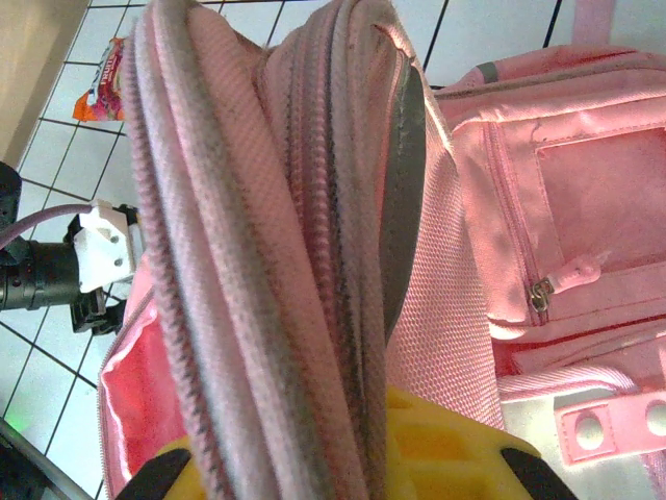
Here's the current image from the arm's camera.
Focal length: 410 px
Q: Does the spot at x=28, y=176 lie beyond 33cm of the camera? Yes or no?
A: Yes
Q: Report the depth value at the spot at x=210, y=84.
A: The depth is 6.7cm.
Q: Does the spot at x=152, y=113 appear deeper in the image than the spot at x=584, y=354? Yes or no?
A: No
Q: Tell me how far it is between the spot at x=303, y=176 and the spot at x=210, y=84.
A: Close to 2.1cm.
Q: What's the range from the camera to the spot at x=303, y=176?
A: Depth: 7.4cm.
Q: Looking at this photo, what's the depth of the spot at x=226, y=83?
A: Depth: 6.8cm.
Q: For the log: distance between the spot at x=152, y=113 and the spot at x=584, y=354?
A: My estimate is 28.4cm.
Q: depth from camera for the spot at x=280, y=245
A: Close to 6.3cm.
